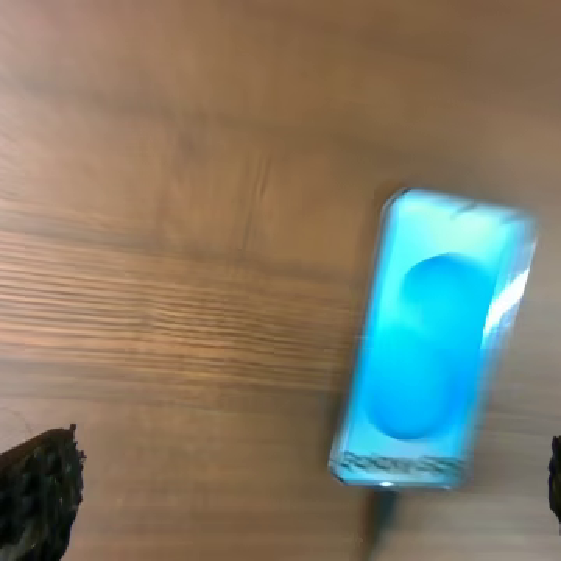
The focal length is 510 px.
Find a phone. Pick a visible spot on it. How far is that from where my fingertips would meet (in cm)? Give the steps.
Where the fingertips would meet: at (320, 460), depth ≈ 9.5 cm
Phone: at (457, 242), depth ≈ 23.5 cm
Ahead = object depth − fingertip depth = 23.5 − 9.5 = 14.0 cm
Right of the fingertips ≈ 6.2 cm
Down from the fingertips ≈ -5.2 cm
Total distance = √(ahead² + right² + down²) = √(14.0² + 6.2² + (-5.2)²) = 16.2 cm
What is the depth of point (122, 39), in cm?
18.8
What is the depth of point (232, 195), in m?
0.210
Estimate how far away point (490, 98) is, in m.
0.231
